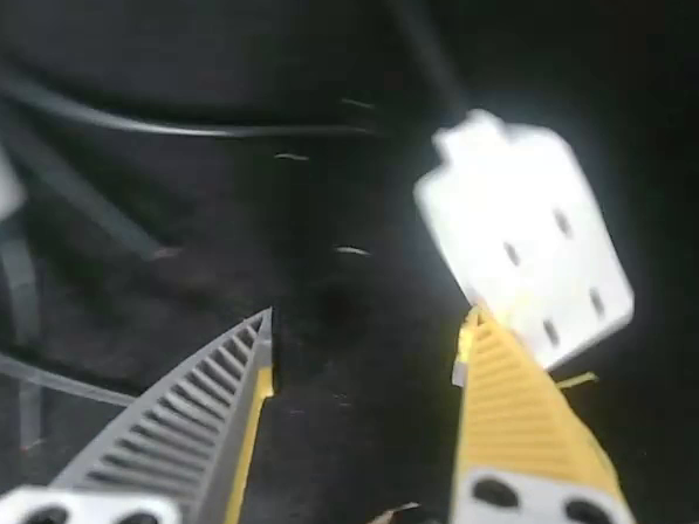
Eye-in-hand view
Which one's nearer, the white outlet block at pixel [522, 252] or point [84, 516]?
[1] the white outlet block at pixel [522, 252]
[2] point [84, 516]
2
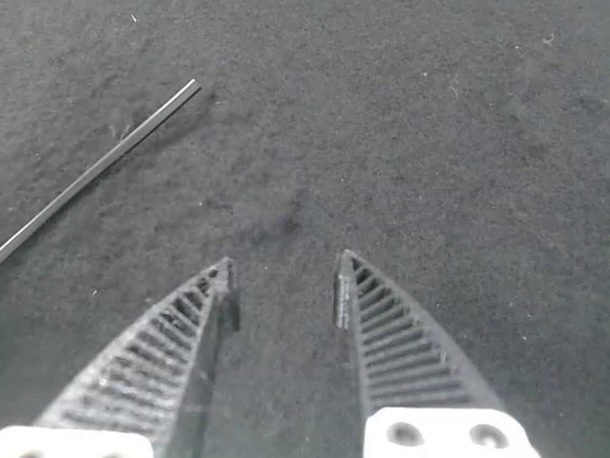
Which one's nearer, point [517, 450] or point [153, 302]?
[1] point [153, 302]
[2] point [517, 450]
2
